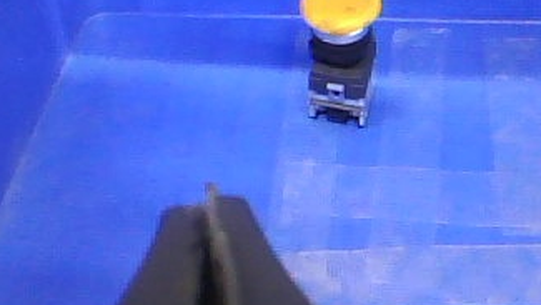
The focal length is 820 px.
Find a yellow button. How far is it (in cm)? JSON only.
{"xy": [338, 4], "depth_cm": 39.3}
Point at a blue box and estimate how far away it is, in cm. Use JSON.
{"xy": [57, 40], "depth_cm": 49.4}
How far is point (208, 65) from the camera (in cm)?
48.4
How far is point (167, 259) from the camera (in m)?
0.094
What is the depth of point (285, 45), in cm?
48.5
